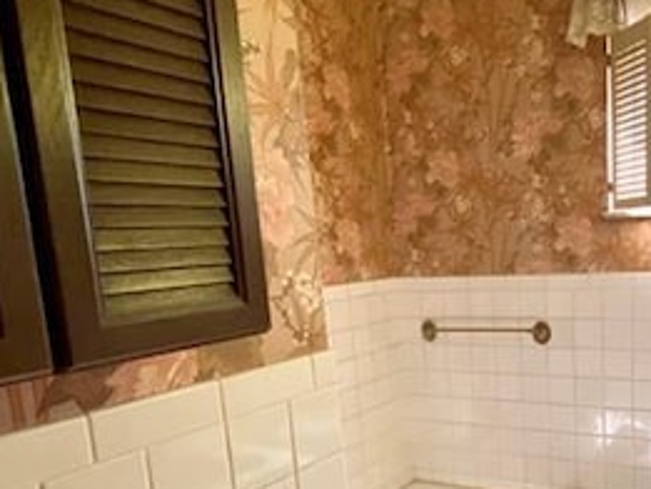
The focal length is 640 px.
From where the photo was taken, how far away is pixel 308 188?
3.69 feet

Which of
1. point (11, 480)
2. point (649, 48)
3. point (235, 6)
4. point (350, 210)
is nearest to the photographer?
point (11, 480)

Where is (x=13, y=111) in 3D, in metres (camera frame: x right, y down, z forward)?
(-0.28, -0.12, 0.75)

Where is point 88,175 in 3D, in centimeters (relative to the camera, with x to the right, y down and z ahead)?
(-23, -6, 82)

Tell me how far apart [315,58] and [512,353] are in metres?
1.31

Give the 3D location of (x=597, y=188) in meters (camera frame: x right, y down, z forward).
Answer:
(1.00, -0.21, 2.24)

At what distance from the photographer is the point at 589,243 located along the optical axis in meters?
2.25

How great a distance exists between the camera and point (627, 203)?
2.11 metres

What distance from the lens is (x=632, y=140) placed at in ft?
6.89

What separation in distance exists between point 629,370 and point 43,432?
197 centimetres

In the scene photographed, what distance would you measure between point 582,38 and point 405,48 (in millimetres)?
744

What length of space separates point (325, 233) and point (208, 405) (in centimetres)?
158

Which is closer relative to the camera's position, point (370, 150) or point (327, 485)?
point (327, 485)

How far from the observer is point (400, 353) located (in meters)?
2.74

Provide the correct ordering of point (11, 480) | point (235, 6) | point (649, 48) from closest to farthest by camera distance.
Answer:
point (11, 480), point (235, 6), point (649, 48)

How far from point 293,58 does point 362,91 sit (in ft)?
5.26

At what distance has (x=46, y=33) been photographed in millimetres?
780

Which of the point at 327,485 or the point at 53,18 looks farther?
the point at 327,485

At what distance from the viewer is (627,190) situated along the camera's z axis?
6.94 ft

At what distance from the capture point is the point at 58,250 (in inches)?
30.0

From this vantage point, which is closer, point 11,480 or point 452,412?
point 11,480

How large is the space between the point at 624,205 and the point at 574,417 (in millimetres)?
835

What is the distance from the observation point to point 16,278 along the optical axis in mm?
733
